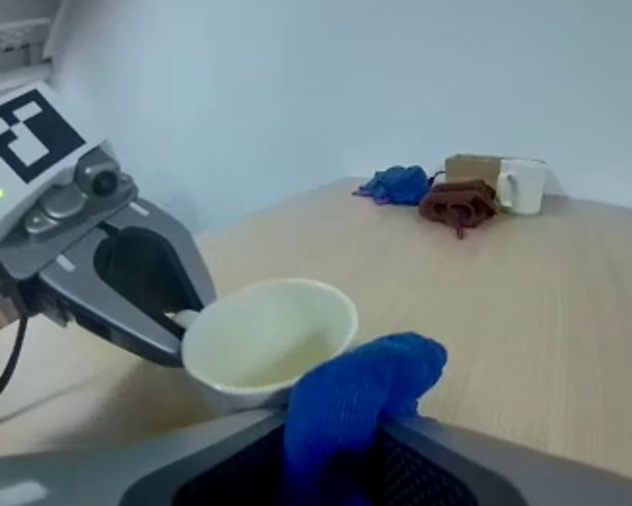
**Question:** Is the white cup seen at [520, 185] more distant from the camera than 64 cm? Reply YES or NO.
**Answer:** NO

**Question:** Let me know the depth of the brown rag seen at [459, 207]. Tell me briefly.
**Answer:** In this image, the depth of the brown rag seen at [459, 207] is roughly 0.470 m.

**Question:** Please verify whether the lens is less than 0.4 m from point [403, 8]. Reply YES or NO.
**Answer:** NO

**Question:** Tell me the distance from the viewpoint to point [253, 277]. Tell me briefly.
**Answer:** Relative to the camera, point [253, 277] sits at a depth of 0.392 m.

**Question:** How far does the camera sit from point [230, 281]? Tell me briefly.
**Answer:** Point [230, 281] appears at a camera distance of 0.390 m.

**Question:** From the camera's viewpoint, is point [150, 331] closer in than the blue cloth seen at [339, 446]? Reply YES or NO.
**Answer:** NO

